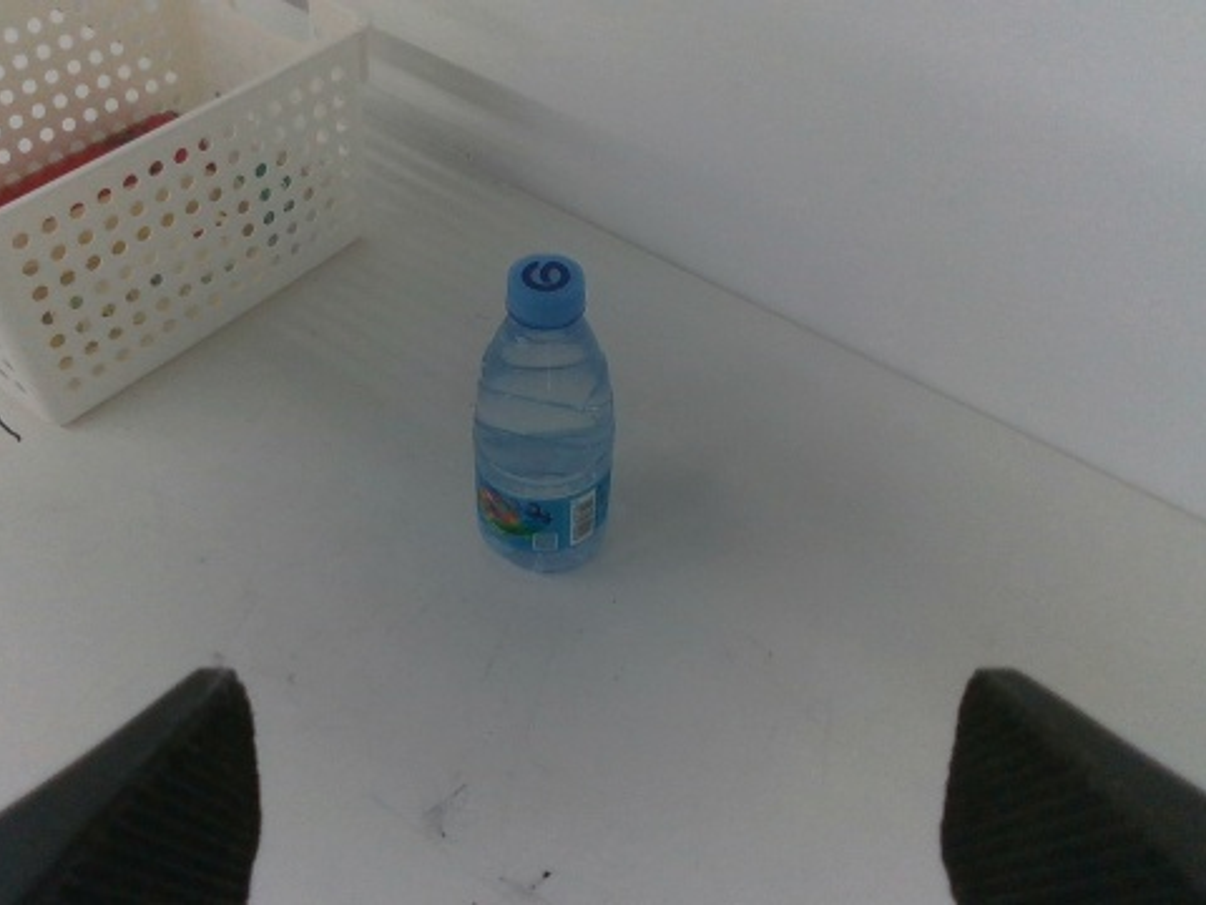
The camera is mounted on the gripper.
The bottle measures 2.3 in across.
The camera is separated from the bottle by 18.6 in.
